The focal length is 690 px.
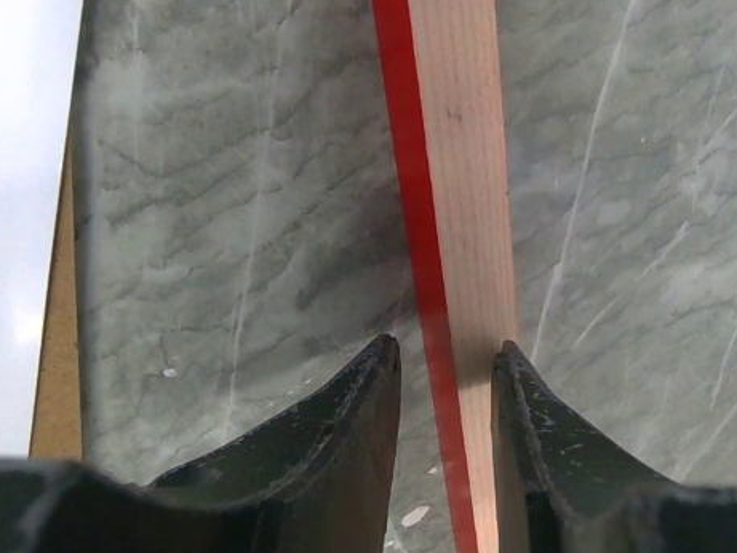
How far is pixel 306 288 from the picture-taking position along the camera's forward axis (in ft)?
0.494

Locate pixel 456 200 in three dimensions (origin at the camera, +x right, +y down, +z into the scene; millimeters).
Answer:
(17, -15, 133)

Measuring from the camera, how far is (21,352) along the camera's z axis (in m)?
0.135

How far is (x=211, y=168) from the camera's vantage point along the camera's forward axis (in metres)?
0.134

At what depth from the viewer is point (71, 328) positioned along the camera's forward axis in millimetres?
137

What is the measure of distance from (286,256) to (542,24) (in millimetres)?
72

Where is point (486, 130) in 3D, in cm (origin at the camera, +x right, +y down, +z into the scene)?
(2.3, -2.8, 12.9)

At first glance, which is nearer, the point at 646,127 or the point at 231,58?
the point at 231,58

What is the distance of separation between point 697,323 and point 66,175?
0.554 ft

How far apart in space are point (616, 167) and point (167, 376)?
11.3cm

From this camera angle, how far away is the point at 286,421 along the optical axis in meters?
0.099

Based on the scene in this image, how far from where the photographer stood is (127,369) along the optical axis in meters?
0.146

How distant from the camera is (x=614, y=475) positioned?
0.074 m

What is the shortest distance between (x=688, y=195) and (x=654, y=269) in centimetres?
2.2

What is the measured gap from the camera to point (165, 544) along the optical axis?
0.046 metres

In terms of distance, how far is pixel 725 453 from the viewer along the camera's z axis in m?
0.231

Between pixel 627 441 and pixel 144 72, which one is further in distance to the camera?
pixel 627 441

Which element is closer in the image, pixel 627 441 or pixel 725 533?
pixel 725 533

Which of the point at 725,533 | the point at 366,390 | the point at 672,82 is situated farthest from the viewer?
the point at 672,82

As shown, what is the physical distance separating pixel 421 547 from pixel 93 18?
0.509 feet

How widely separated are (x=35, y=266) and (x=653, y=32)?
5.31 inches

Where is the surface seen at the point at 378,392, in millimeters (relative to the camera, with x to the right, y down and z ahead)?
(2, 19, 115)

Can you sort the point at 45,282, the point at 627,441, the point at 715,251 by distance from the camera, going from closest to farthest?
the point at 45,282 < the point at 715,251 < the point at 627,441
